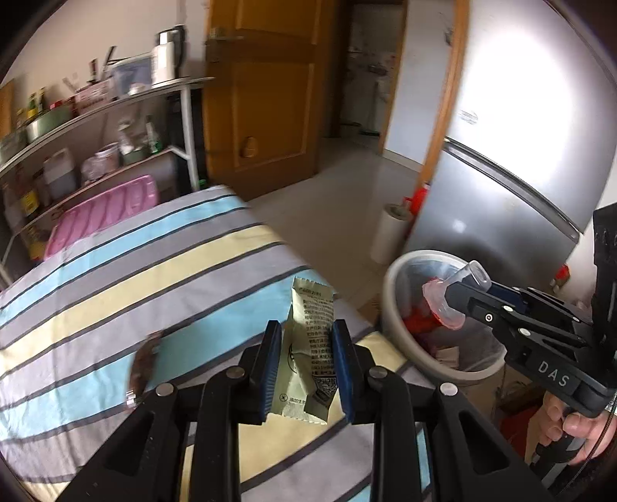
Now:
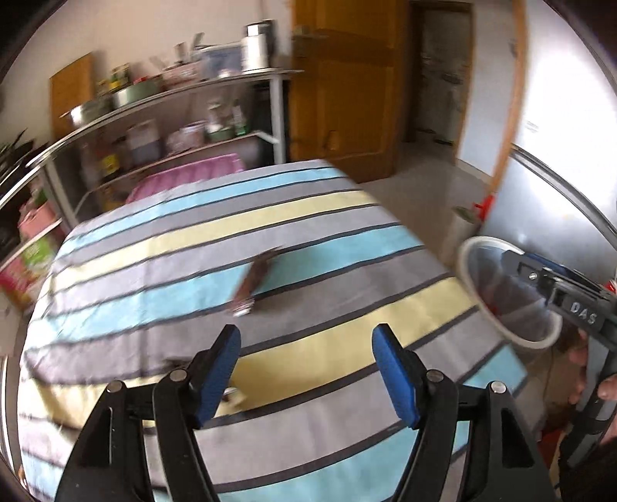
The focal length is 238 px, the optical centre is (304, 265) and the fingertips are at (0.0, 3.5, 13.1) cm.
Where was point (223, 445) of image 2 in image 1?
out of view
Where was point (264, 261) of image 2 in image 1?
[150, 348]
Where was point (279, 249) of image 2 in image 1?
[166, 328]
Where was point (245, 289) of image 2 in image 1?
[134, 387]
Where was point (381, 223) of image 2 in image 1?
[282, 271]
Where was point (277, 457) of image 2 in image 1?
out of view
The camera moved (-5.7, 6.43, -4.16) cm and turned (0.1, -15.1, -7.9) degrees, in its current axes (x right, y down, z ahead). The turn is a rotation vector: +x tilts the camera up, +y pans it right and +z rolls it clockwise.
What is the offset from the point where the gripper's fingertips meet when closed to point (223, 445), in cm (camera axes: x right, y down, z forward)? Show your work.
Same point in image 1: out of view, so can't triangulate
Depth by eye ≈ 12.4 cm
Right of the camera ≈ -5.7 cm
Down from the camera ≈ 12.6 cm
Offset = (right, down, depth) − fingertips = (-5.7, 12.6, 12.4) − (0.0, 3.5, 13.1) = (-5.7, 9.1, -0.7) cm
Is that point where the fingertips would close? no
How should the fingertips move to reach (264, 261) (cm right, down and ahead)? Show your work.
Same point in image 1: (150, 348)
Lens distortion: too large to triangulate
Depth by eye ≈ 23.2 cm
Right of the camera = (x − centre x) × depth ÷ focal length = (264 − 304) × 23.2 ÷ 238 = -3.9 cm
Down from the camera = (y − centre y) × depth ÷ focal length = (261 − 265) × 23.2 ÷ 238 = -0.4 cm
Offset = (right, down, depth) − fingertips = (-3.9, -0.4, 23.2) − (0.0, 3.5, 13.1) = (-3.9, -3.9, 10.1) cm
Is that point where the fingertips would close? no
